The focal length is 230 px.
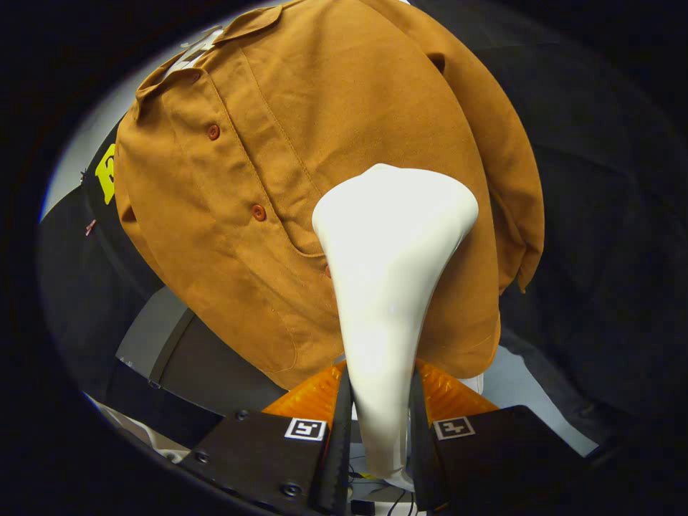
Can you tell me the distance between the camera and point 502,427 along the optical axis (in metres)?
0.045

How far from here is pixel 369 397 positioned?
0.099 m

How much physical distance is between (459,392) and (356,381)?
53 millimetres

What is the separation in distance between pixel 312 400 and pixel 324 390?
0.42 inches

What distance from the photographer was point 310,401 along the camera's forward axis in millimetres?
91

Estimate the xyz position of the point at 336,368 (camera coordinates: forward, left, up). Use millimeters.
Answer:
(127, 7, -76)

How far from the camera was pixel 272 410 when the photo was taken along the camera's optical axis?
8.1 centimetres

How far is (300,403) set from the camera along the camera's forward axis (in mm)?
89

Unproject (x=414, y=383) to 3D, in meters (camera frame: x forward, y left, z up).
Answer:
(0.100, -0.034, -0.074)

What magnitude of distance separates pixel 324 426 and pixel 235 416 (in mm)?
36

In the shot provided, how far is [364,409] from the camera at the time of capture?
0.098 m

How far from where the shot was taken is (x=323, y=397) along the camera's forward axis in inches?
3.76

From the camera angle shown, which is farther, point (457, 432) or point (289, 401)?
point (289, 401)

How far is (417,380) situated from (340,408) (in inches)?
1.75

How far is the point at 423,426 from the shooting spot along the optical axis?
6.3 centimetres

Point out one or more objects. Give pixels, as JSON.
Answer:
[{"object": "white garment steamer", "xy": [388, 272]}, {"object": "brown button-up shirt", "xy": [261, 185]}, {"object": "black booth wall", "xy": [606, 215]}]
